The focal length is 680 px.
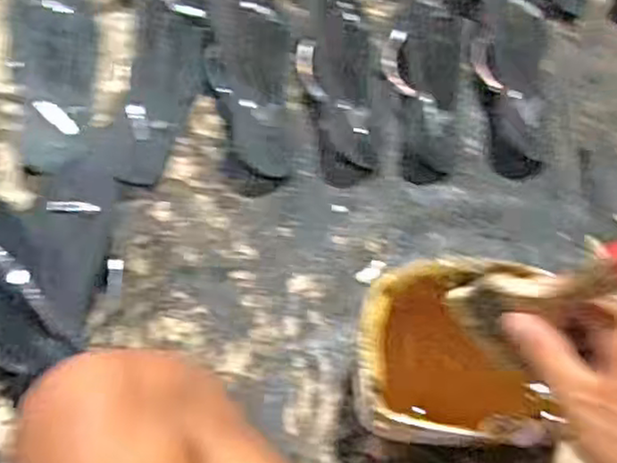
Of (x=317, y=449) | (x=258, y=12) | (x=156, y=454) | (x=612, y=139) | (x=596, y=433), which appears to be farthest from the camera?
(x=258, y=12)

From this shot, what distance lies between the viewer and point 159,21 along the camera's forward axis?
0.741 m

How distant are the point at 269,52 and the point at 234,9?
6.1cm

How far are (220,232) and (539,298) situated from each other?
1.259 ft

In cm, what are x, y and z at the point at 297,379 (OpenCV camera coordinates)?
(-0.8, 13.7, 63.6)

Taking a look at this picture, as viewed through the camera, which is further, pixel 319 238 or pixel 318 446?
pixel 319 238

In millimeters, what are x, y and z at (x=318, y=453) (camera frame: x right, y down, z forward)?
(10, 198, 612)

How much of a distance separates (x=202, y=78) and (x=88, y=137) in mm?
131

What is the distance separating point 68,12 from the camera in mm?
760

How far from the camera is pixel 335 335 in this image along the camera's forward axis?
2.111ft

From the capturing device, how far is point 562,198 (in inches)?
27.05

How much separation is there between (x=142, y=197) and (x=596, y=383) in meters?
0.488

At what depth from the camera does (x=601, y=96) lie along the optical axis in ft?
2.284

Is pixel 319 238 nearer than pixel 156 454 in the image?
No

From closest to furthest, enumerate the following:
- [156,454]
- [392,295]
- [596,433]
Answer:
[596,433], [156,454], [392,295]

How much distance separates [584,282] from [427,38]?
452 mm

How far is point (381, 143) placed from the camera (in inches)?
27.37

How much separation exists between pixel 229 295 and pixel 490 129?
32.3 centimetres

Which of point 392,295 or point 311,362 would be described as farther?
point 311,362

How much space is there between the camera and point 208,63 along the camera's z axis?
0.744 metres

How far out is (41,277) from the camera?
664mm

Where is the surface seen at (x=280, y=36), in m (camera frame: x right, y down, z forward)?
(-0.029, -0.215, 0.750)

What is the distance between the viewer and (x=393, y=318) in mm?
522
